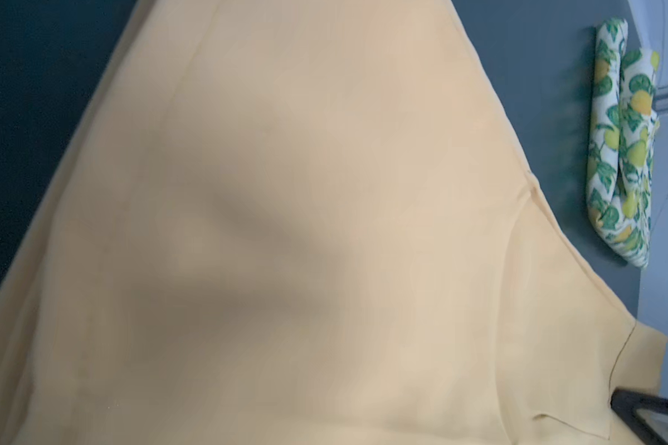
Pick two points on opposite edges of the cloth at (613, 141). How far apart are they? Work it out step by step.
Physical size ≈ 5.8 cm
Opposite edges: (589, 140), (653, 144)
Apparent size = √((653 − 589)² + (144 − 140)²) = 64 px
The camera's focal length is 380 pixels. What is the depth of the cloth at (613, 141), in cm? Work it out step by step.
Depth = focal length × physical size / apparent size = 380 × 5.8 / 64 = 34.4 cm
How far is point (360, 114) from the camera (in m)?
0.14
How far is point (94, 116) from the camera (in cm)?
9.2
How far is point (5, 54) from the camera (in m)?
0.08
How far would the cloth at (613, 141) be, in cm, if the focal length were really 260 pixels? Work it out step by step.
Depth = focal length × physical size / apparent size = 260 × 5.8 / 64 = 23.6 cm
